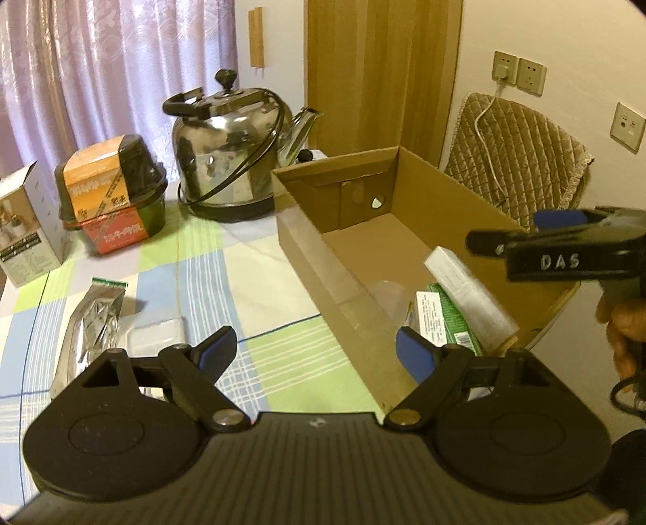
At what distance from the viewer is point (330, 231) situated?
48.6 cm

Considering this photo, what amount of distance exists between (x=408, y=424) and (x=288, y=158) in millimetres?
465

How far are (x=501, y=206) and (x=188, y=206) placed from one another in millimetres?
767

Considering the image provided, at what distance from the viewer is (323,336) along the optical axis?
346mm

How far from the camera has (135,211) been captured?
41.4 cm

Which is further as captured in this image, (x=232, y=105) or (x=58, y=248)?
(x=58, y=248)

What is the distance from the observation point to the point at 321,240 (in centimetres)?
27.7

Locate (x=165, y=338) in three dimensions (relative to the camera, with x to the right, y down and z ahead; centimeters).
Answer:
(-19.1, 10.0, 33.5)

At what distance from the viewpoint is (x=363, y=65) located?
632 millimetres

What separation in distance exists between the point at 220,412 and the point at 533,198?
0.799 metres

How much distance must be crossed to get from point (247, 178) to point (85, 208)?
10.73 inches

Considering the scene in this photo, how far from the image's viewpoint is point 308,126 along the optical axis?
16.45 inches

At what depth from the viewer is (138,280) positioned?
0.405m

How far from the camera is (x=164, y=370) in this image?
0.268ft

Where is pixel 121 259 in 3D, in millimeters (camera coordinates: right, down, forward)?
(-336, 1, 437)

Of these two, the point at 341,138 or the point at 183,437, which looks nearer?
the point at 183,437

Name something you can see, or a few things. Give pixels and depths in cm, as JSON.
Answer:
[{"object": "foil pouch", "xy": [91, 328], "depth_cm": 28.2}]

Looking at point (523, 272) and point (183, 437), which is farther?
point (523, 272)
